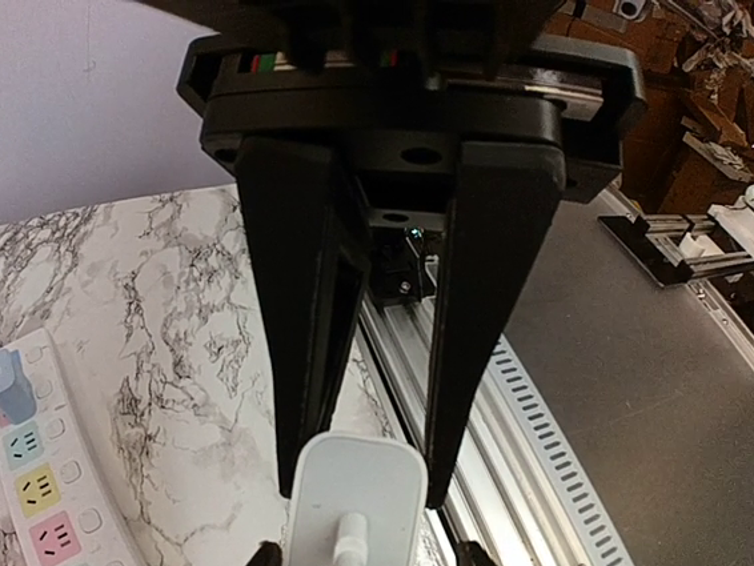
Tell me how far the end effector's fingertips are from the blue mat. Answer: No blue mat in view, so I can't say.
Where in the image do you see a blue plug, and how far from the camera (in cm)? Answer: (x=5, y=384), 25.2 cm
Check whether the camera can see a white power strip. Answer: yep
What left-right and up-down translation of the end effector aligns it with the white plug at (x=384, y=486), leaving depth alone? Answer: 0.2 cm to the right, then 2.2 cm up
